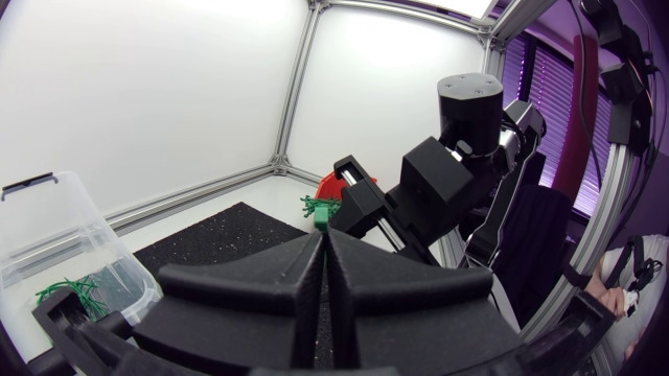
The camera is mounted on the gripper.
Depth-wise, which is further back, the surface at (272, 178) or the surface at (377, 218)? The surface at (272, 178)
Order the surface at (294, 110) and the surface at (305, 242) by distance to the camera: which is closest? The surface at (305, 242)
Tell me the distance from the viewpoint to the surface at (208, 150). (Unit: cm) 62.3 cm
